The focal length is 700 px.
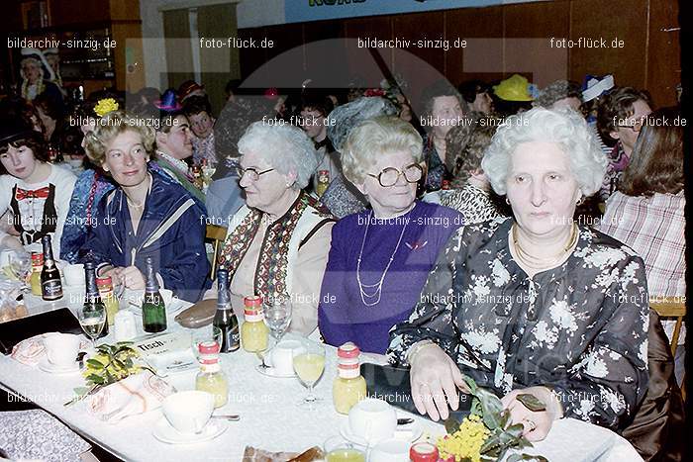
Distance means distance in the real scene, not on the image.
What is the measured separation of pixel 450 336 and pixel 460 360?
0.08 metres

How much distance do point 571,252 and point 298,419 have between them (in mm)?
879

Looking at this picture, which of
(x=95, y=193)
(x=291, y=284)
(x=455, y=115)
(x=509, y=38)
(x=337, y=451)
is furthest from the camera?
(x=509, y=38)

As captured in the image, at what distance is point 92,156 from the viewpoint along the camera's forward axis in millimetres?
3156

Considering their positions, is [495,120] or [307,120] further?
[307,120]

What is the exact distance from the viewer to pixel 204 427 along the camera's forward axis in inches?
64.1

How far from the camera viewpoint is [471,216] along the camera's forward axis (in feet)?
9.20

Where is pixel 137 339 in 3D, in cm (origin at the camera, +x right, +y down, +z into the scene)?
(-66, 34, 220)

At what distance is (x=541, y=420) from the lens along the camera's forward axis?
156cm

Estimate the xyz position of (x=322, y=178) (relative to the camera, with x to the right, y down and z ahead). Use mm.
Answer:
(-176, -382, 5062)

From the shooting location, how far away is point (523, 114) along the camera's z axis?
6.73ft

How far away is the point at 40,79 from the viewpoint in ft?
35.6

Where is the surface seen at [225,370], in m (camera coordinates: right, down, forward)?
(-0.35, 0.40, 1.99)

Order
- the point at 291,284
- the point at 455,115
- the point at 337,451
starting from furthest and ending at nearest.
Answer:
the point at 455,115, the point at 291,284, the point at 337,451

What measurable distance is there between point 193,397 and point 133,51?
32.3 feet

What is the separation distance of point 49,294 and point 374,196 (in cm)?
132

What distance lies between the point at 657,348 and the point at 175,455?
1276 millimetres

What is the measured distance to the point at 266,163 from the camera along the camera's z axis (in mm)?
2791

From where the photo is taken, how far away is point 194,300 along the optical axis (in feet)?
10.00

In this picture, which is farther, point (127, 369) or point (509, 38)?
point (509, 38)

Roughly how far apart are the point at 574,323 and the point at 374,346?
85cm

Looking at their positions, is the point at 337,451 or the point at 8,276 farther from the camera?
the point at 8,276

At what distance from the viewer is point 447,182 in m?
4.22
